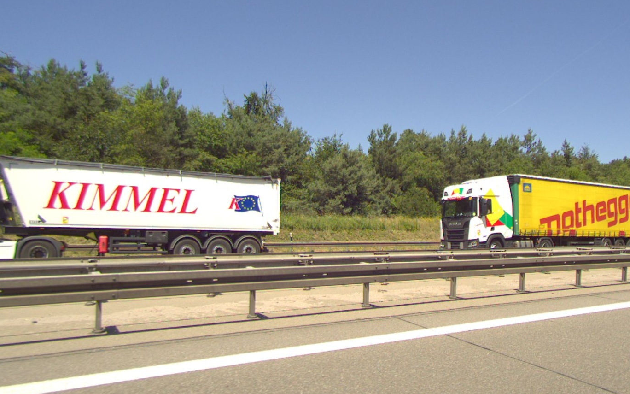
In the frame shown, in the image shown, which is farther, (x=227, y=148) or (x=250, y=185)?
(x=227, y=148)

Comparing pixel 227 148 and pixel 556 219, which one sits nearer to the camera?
pixel 556 219

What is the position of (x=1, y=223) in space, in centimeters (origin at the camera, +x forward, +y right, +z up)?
(1605, -1061, -87)

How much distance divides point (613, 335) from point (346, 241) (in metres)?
24.0

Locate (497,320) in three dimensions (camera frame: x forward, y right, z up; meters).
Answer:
(6.37, 2.64, -1.72)

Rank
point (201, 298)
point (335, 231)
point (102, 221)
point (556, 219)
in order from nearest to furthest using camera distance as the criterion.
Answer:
point (201, 298) < point (102, 221) < point (556, 219) < point (335, 231)

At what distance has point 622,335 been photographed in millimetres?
5579

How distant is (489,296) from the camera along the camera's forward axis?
8.20 m

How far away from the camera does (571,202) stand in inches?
940

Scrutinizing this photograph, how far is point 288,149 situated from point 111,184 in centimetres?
3484

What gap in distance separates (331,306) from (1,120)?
38560 mm

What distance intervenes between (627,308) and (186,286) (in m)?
7.16

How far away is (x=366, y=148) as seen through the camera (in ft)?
186

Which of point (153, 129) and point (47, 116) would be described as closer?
point (153, 129)

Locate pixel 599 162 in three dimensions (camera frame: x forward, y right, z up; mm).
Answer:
(77144, 50107, 5769)

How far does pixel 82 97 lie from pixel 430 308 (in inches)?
1517

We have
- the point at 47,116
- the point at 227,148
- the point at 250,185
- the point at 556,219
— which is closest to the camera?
the point at 250,185

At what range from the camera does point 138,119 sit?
33.7 m

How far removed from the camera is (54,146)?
3766 cm

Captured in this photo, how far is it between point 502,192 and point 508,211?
0.98m

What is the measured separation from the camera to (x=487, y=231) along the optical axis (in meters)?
21.2

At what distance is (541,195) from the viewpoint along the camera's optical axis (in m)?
22.7

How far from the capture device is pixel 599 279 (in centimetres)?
1094
